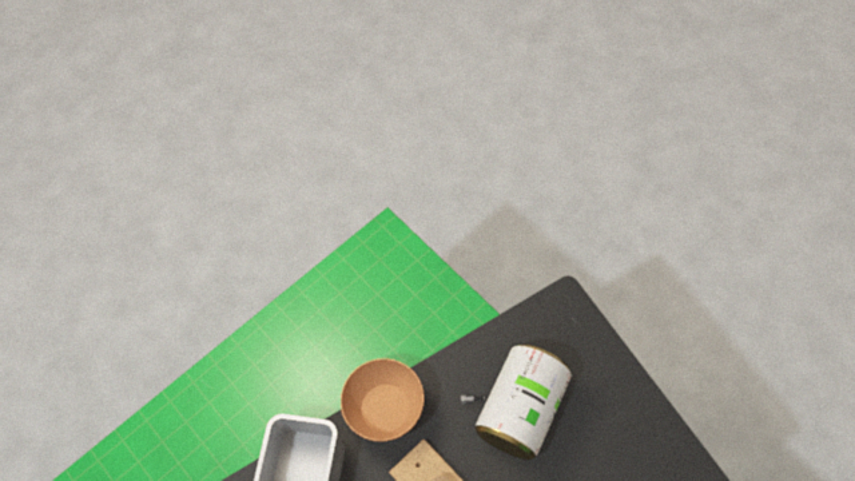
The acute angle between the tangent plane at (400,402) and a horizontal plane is 1 deg.
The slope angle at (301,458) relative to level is 0 deg.
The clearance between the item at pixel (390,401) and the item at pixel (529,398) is 63 millimeters.
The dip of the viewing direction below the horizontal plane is 63 deg.
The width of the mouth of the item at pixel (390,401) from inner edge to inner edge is 92 millimeters.
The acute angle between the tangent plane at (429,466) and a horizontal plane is 0 deg.
